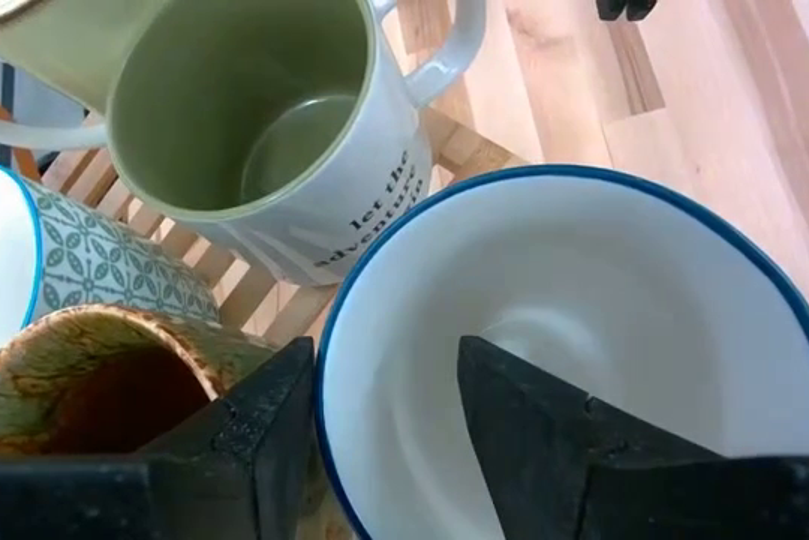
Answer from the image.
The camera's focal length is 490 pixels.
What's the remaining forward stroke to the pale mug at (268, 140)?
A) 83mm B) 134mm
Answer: B
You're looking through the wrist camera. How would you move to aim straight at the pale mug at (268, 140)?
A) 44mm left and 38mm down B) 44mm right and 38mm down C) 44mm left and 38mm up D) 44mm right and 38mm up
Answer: C
